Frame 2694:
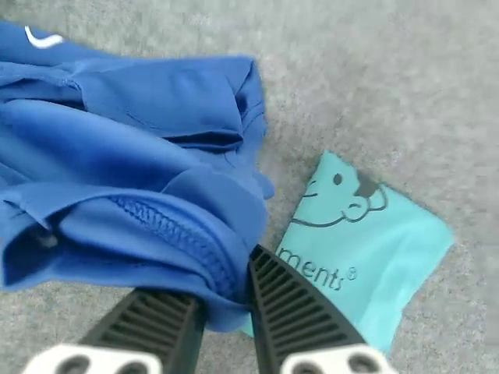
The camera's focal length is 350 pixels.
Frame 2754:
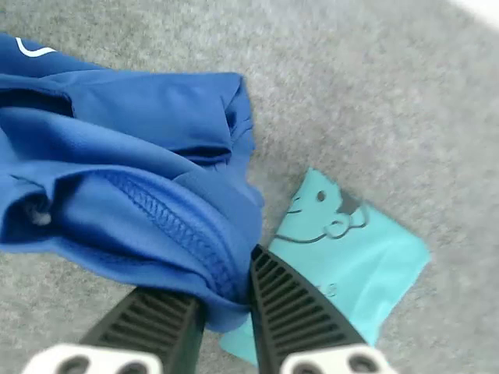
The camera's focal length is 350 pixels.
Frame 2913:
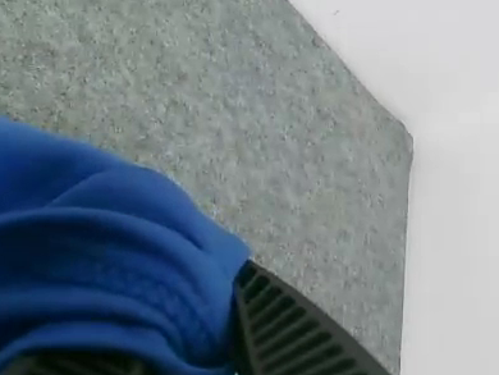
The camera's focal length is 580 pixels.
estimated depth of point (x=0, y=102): 28.2 centimetres.
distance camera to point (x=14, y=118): 28.6 centimetres.
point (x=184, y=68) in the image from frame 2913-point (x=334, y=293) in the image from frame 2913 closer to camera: Point (x=184, y=68) in the image from frame 2913.
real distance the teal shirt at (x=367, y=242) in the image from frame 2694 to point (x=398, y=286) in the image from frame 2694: 4.8 centimetres.
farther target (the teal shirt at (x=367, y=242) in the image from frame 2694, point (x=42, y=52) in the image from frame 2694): The teal shirt at (x=367, y=242) in the image from frame 2694.
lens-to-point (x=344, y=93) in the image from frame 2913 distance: 54.8 centimetres.
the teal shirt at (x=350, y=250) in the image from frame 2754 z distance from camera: 31.8 centimetres.
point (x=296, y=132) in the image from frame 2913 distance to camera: 47.4 centimetres.
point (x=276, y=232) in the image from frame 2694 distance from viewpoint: 31.1 centimetres.
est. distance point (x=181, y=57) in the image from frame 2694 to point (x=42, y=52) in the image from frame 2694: 10.1 centimetres.
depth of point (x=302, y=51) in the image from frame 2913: 50.5 centimetres.
